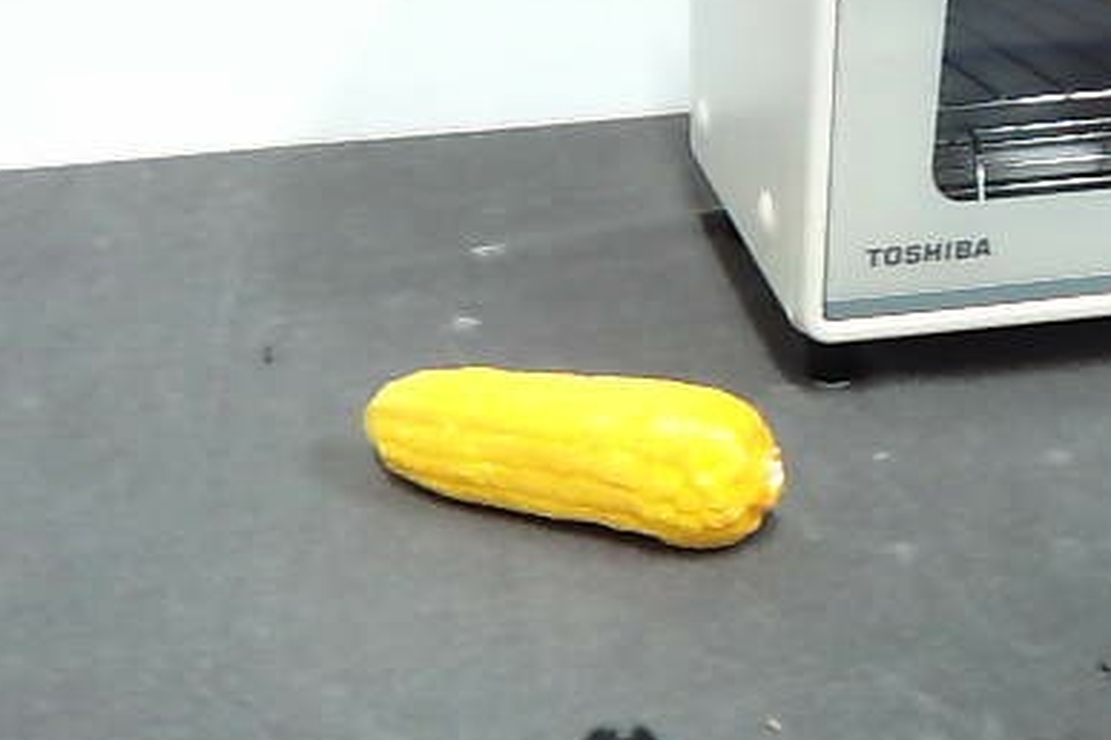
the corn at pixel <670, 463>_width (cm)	4
